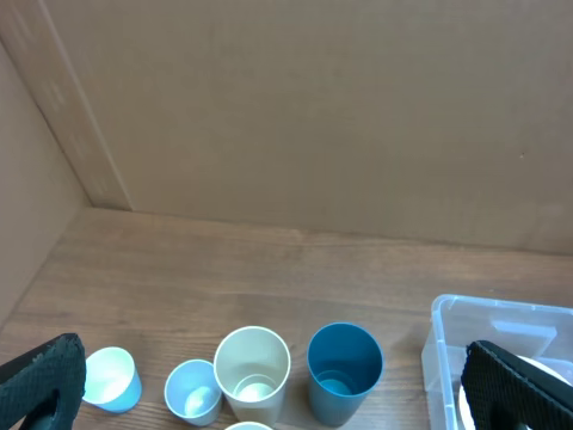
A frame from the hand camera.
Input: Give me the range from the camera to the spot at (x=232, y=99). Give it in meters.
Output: 0.612
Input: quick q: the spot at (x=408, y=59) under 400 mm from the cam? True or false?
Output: False
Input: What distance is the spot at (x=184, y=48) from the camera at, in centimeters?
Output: 56.0
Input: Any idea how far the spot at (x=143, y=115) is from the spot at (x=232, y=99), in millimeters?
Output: 164
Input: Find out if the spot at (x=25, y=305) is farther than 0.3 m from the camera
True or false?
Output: True
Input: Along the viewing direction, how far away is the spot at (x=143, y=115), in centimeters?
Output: 65.7
